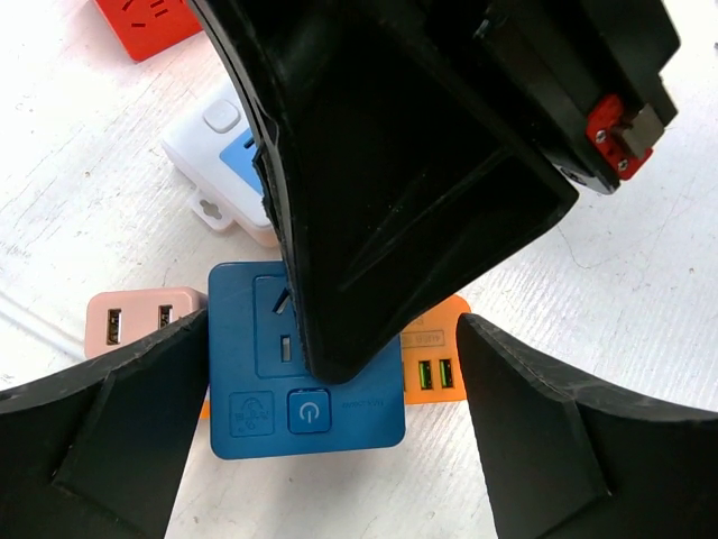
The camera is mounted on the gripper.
further back: the blue cube at <359, 421> or the spot at <157, 143> - The spot at <157, 143>
the spot at <265, 109> distance from lens - 71 mm
the spot at <111, 449> distance from viewpoint - 87 mm
